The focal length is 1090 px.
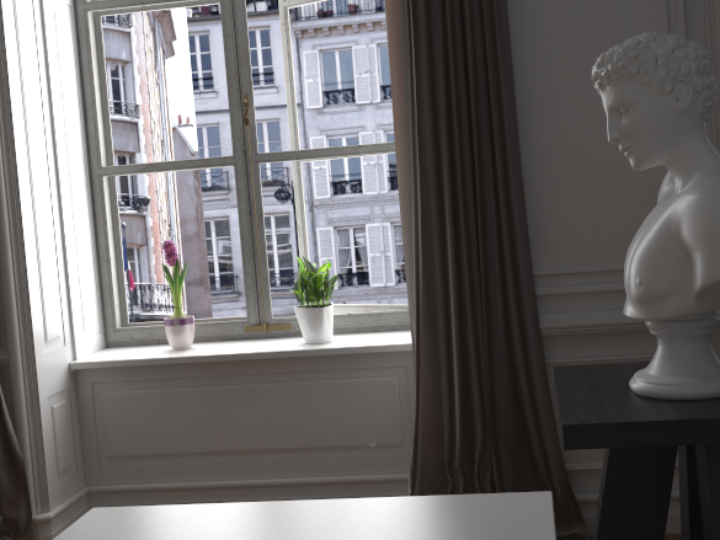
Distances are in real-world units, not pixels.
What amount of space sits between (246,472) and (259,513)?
2.55 meters

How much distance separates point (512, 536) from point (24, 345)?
2903mm

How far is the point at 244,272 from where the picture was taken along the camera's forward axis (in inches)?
189

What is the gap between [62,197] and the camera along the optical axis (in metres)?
4.56

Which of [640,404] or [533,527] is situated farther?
[640,404]

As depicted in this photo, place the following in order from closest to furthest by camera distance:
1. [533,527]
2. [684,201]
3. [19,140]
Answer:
1. [533,527]
2. [684,201]
3. [19,140]

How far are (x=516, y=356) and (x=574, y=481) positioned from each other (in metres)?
0.53

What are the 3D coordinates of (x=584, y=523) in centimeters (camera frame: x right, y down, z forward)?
(79, 89, 384)

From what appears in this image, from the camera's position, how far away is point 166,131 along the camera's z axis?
25.0 ft

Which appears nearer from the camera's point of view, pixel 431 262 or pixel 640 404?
pixel 640 404

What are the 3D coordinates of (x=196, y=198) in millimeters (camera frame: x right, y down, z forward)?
(-1155, -505, 7663)

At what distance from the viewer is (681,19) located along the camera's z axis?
149 inches

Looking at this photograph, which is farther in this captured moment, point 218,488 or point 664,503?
point 218,488

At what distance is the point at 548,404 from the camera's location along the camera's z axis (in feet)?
12.8

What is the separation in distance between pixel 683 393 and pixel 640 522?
0.40 m

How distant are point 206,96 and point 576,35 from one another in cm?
421

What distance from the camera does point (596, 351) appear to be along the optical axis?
3.94 meters

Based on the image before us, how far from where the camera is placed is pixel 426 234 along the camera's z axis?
3.90 metres

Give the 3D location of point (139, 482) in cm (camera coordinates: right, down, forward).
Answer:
(-93, 90, 462)

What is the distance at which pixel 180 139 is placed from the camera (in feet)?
25.0

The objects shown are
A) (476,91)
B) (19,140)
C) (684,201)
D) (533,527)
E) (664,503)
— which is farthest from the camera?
(19,140)

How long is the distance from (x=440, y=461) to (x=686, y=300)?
4.99ft

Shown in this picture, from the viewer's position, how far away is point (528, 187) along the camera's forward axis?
3924 mm
